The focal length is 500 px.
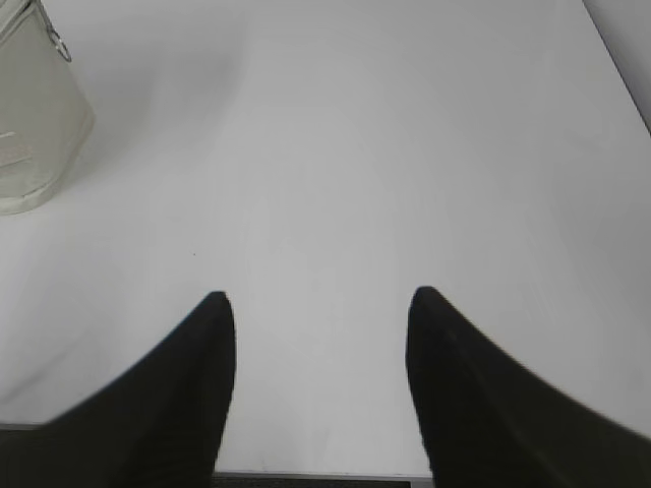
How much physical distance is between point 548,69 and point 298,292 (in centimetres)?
32.7

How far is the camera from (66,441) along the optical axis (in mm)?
65

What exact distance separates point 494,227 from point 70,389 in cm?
29.6

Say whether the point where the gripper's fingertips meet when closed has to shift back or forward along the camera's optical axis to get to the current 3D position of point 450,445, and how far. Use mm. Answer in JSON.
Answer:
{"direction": "back", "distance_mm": 30}

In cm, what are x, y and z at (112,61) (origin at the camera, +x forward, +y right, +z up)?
(49.3, -21.1, 16.1)

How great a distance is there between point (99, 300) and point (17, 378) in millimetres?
63

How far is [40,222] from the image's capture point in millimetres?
373

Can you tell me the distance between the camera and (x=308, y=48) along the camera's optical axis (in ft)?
1.640

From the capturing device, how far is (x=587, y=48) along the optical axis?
1.617 feet

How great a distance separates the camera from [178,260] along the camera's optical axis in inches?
13.80

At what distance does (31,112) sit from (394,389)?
301mm

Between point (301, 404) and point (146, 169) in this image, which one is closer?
point (301, 404)

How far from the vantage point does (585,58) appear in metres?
0.483

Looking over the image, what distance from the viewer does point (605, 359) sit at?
302 millimetres

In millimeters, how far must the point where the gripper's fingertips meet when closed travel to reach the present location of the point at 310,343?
197

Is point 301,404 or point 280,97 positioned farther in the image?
point 280,97

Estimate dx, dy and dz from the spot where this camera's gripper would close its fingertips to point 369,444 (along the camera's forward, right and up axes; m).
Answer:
(0.155, 0.024, -0.095)

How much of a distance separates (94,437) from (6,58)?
1.058 ft

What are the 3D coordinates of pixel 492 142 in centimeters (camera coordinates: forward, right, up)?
(41.3, 13.6, 6.8)

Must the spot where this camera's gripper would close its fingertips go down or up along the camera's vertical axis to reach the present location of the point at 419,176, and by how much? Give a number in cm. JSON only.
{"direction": "up", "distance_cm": 6.4}

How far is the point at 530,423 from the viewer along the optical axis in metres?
0.067

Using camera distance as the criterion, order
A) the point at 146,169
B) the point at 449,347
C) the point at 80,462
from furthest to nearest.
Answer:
the point at 146,169 → the point at 449,347 → the point at 80,462

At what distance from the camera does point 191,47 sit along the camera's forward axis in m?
0.505

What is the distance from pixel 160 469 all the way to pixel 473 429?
46mm

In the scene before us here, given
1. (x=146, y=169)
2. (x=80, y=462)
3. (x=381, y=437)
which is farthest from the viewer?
(x=146, y=169)

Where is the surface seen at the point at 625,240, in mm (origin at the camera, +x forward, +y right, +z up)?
(353, 208, -10)

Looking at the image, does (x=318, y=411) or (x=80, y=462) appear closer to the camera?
(x=80, y=462)
